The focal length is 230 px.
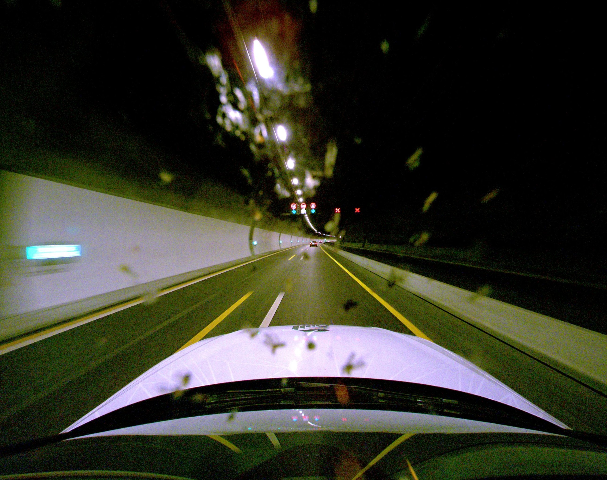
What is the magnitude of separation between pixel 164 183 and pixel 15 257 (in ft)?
16.3

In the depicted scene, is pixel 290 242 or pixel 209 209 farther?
pixel 290 242

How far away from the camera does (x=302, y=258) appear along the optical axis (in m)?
18.8

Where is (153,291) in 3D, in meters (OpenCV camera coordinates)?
(-4.74, 1.61, 7.00)

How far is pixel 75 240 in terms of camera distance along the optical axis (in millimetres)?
6256

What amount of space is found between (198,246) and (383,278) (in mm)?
10211

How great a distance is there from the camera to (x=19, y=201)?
16.4 ft

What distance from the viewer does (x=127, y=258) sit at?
799 cm

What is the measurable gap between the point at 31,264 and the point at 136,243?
328 centimetres

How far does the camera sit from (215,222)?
49.2 ft

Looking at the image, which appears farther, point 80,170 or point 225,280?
point 225,280

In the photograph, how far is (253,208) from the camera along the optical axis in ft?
70.0

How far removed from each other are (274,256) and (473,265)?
15809 mm

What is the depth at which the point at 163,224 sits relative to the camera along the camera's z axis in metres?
9.97

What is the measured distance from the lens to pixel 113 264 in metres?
7.41

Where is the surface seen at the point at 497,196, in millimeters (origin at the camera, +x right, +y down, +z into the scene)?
(10107, -2205, 12122)

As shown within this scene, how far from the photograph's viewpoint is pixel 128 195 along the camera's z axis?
7.79 metres

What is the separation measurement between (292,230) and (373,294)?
5445 centimetres

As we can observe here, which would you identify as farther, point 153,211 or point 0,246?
point 153,211

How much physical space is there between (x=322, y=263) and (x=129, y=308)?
422 inches

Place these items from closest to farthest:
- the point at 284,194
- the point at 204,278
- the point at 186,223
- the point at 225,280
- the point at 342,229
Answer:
the point at 225,280 < the point at 204,278 < the point at 186,223 < the point at 284,194 < the point at 342,229

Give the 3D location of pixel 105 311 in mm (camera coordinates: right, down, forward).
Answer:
(-4555, 1615, 5115)

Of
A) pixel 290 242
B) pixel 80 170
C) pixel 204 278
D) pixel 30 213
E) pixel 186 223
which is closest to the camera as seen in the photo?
pixel 30 213
